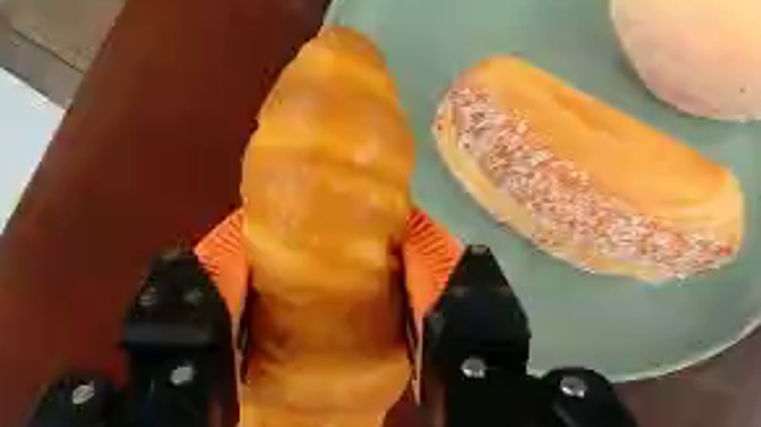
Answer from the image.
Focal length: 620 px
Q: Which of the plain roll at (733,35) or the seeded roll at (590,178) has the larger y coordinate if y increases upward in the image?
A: the plain roll
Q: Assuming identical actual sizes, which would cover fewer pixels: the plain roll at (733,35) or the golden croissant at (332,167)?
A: the plain roll
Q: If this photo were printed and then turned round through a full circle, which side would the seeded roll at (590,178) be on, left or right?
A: right
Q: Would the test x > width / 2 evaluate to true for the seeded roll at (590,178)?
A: yes
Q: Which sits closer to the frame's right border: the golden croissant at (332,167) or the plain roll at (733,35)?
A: the plain roll
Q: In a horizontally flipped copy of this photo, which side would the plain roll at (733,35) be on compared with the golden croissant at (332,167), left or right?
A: left
